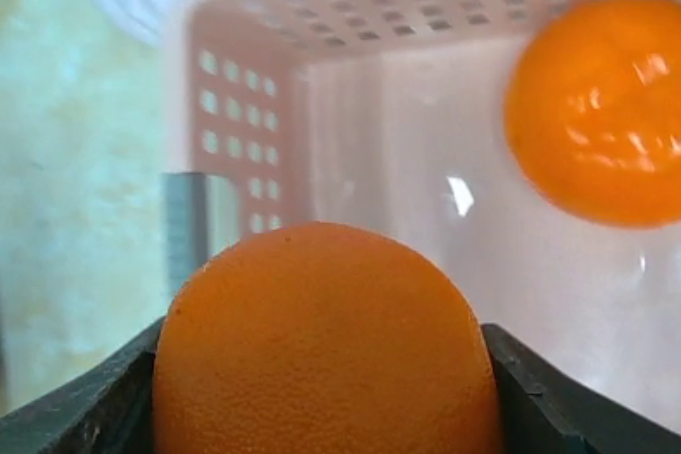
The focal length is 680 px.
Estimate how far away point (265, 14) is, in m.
0.254
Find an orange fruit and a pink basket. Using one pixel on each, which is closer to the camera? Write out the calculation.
Orange fruit: at (329, 444), depth ~ 9.4 cm
Pink basket: at (337, 87), depth ~ 30.3 cm
Compare the depths: 9.4 < 30.3
Closer: orange fruit
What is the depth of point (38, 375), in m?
0.355
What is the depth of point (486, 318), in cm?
28.4
